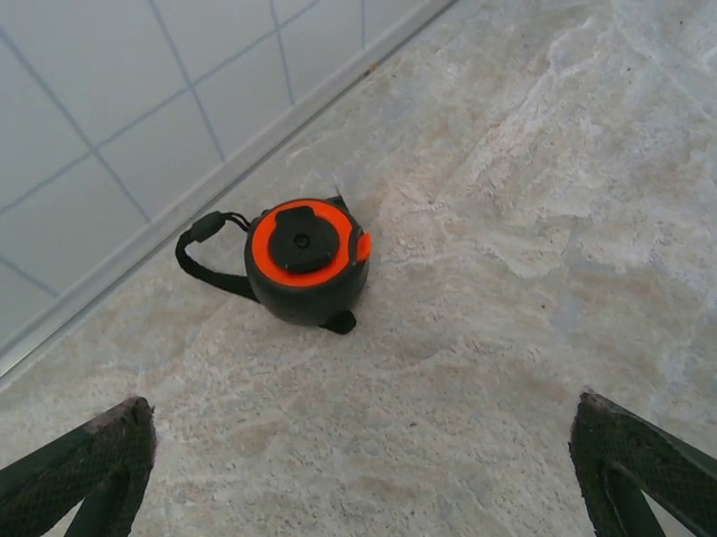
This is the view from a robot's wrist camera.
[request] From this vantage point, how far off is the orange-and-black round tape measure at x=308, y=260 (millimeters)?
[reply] 182 millimeters.
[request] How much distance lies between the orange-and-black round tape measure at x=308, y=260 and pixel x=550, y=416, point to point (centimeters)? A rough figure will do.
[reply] 12 centimeters.
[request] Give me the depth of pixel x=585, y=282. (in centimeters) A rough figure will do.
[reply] 21 centimeters.
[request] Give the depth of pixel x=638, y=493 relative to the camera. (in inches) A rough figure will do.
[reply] 3 inches.
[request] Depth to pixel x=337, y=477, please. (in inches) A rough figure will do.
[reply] 7 inches.
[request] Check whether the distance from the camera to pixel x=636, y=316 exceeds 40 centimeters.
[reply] No.
